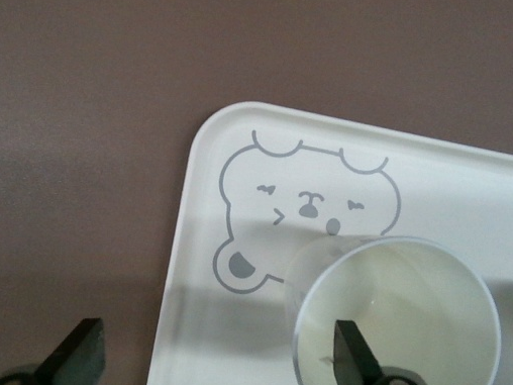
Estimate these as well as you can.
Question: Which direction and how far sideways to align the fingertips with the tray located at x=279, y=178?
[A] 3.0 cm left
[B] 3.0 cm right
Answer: [B]

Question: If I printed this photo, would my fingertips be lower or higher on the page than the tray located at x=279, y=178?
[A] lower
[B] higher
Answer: [A]

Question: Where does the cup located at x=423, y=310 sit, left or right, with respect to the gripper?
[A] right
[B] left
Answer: [A]

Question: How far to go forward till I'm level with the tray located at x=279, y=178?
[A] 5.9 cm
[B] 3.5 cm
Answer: [A]

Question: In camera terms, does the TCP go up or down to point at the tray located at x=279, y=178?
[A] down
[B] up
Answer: [B]

